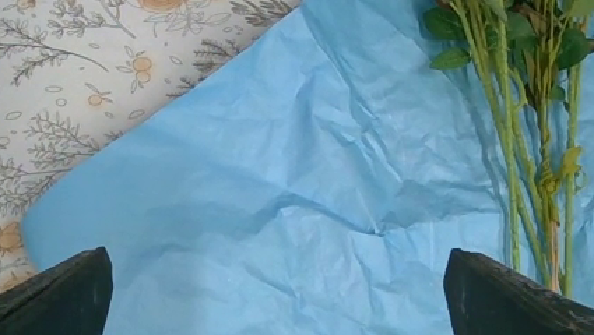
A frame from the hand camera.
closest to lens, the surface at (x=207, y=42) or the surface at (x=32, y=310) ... The surface at (x=32, y=310).
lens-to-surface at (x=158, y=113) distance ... 15.4 inches.
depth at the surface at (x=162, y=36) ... 17.3 inches.
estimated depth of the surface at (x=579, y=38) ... 18.7 inches.
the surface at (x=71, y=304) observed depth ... 4.7 inches.
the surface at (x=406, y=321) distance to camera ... 15.8 inches.
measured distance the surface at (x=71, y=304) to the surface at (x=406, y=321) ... 12.3 inches.
